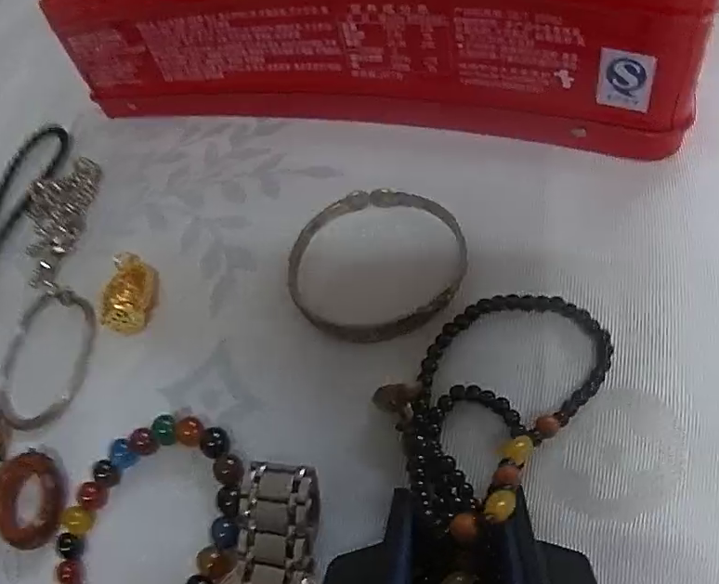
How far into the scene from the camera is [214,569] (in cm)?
12.1

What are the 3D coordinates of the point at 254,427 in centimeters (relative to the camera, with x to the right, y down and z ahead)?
(-2.7, 3.4, 14.1)

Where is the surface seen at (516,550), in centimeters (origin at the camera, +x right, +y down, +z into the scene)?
(2.6, 4.3, 8.7)

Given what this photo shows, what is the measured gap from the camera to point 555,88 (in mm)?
150

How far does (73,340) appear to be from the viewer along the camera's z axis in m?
0.174

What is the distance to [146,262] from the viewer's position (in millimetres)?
182

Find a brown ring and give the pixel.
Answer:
(28,501)

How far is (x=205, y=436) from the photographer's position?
13.8 centimetres

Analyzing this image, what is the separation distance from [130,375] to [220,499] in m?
0.053

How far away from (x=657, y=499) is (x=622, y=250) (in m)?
0.068

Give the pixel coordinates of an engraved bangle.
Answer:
[378,278]

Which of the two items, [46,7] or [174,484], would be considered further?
[46,7]

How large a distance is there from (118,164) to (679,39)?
0.204 metres

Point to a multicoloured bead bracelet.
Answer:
[144, 534]

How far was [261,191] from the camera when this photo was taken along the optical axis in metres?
0.185

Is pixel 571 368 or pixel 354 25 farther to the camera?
pixel 354 25

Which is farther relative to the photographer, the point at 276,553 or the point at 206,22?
the point at 206,22

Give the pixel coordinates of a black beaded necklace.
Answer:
(456,544)

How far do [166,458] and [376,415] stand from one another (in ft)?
0.193

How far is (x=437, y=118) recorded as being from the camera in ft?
0.584

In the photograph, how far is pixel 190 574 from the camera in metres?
0.125

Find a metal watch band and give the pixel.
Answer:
[269, 551]
